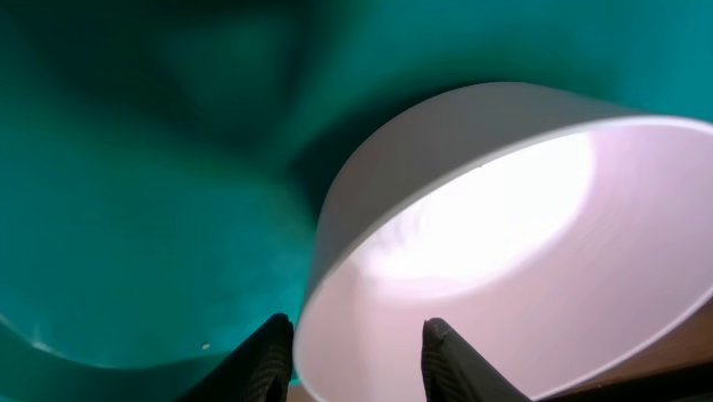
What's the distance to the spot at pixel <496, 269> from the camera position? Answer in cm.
14.9 centimetres

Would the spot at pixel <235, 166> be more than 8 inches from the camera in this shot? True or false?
false

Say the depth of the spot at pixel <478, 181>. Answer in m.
0.121 metres

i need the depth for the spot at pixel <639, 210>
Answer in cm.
11.6 centimetres

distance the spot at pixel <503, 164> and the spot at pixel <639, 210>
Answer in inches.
1.8 inches

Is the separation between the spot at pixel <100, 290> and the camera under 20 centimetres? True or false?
true

